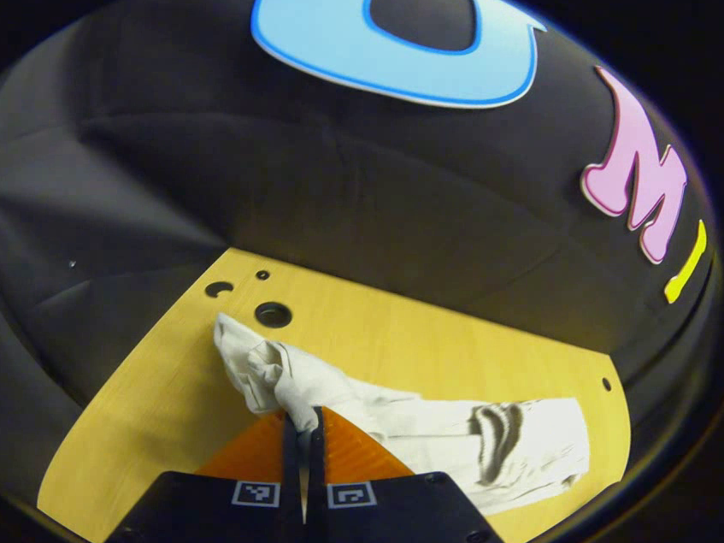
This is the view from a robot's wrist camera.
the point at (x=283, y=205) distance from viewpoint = 35 centimetres
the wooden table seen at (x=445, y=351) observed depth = 40 centimetres
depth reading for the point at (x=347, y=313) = 42 centimetres
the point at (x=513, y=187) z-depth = 28 centimetres
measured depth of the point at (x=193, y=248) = 42 centimetres
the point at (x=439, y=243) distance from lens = 37 centimetres
